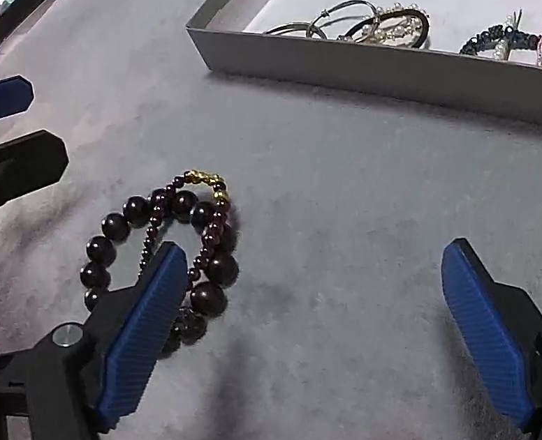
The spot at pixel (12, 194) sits 0.120 meters from the camera.
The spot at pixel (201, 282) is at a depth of 0.179 meters.
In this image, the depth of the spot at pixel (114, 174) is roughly 0.247 meters.
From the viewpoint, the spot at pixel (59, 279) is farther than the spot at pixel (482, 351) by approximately 0.133 meters.
